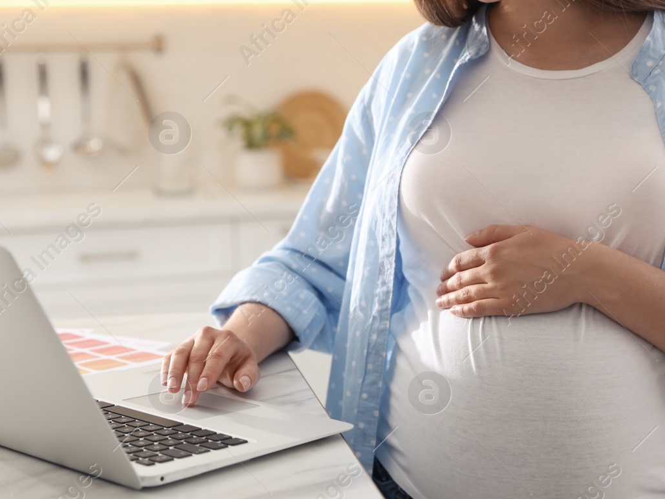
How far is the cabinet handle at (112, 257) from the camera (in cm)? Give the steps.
Edges: (78, 258), (138, 255)
Actual span ~ 17.0 cm
Apparent span = sqrt((138 - 78)**2 + (258 - 255)**2) = 60 px
Focal length ~ 910 px
Distance = focal length * actual span / apparent span = 910 * 17.0 / 60 = 257.8 cm
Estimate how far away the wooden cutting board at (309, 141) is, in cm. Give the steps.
Edges: (310, 90), (310, 178)
Actual span ~ 30.5 cm
Apparent span = 178 - 90 = 88 px
Distance = focal length * actual span / apparent span = 910 * 30.5 / 88 = 315.4 cm
